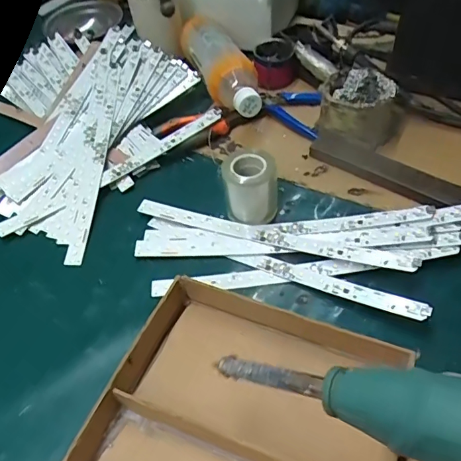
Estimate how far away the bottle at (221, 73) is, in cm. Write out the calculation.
Endpoints: (192, 17), (255, 116)
Actual size: about 15.5 cm
Size in the image = sqrt((255 - 192)^2 + (116 - 17)^2) = 117 px
Focal length: about 460 px
Depth = focal length * actual size / size in the image = 460 * 15.5 / 117 = 60.9 cm
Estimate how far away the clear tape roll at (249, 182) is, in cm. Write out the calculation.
Endpoints: (249, 149), (249, 224)
Actual size: about 7.6 cm
Size in the image = 224 - 149 = 75 px
Depth = focal length * actual size / size in the image = 460 * 7.6 / 75 = 46.6 cm
